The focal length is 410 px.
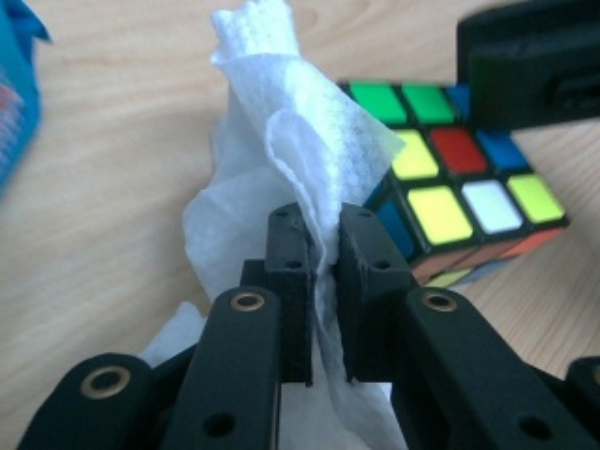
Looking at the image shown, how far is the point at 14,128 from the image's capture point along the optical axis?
11.5cm

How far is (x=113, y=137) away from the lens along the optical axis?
0.15 metres

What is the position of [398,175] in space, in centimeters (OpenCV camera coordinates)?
(2.3, -1.2, 9.6)

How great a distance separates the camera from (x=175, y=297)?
0.12 meters

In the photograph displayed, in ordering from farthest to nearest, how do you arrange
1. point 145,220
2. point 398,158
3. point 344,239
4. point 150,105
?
point 150,105, point 145,220, point 398,158, point 344,239

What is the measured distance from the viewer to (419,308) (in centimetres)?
5.6

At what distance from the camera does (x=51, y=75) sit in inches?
5.90

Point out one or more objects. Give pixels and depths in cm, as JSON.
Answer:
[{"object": "white wet wipe", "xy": [297, 158], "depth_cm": 8.1}]

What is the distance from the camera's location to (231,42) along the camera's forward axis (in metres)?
0.10

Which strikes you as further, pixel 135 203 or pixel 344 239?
pixel 135 203

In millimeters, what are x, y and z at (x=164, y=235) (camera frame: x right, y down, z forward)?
(-45, 3, 134)

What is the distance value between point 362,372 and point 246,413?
0.104 ft

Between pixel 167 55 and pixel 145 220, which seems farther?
pixel 167 55

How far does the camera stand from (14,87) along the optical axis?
0.11m

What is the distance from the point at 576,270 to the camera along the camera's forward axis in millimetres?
198

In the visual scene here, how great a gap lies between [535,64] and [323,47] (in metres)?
0.14

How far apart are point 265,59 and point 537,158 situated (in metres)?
0.20

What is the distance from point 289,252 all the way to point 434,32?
0.26 meters
